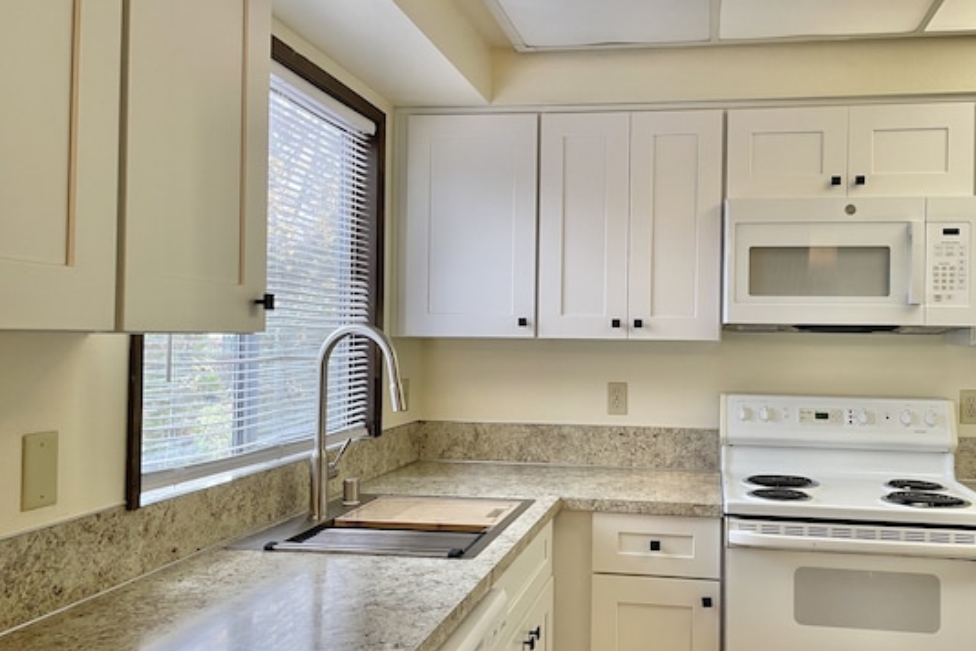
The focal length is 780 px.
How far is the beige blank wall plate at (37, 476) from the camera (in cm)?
124.1
